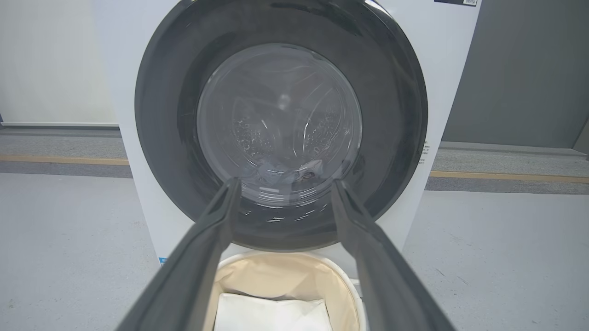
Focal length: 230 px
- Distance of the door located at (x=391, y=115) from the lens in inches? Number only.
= 14.8
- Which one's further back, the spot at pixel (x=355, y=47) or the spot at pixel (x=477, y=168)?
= spot at pixel (x=477, y=168)
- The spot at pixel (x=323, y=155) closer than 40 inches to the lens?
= Yes.
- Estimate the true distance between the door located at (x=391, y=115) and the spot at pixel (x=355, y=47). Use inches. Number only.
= 4.9
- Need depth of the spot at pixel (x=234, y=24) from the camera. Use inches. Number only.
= 12.7
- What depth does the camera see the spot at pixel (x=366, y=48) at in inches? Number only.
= 12.9
